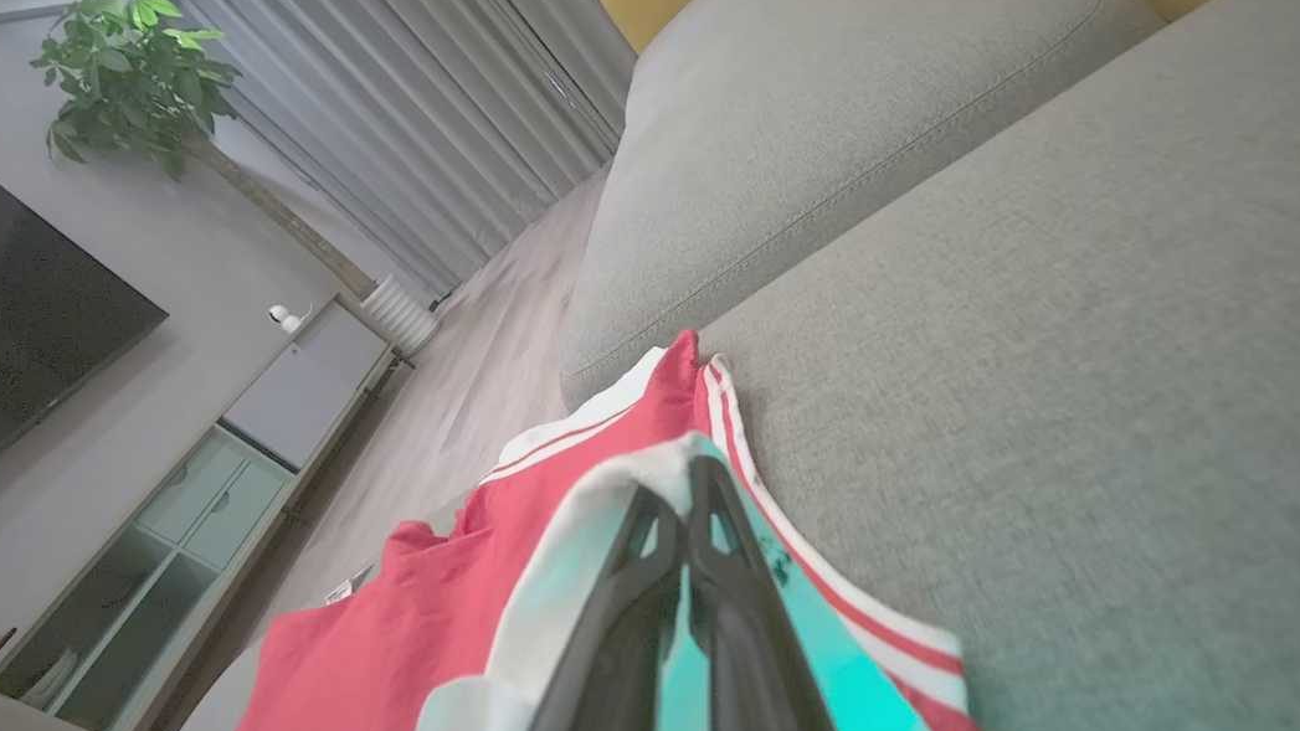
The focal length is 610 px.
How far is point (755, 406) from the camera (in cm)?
24.2
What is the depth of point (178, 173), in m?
2.74
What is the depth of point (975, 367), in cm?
18.1
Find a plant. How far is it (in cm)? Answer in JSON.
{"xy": [134, 71], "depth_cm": 238.6}
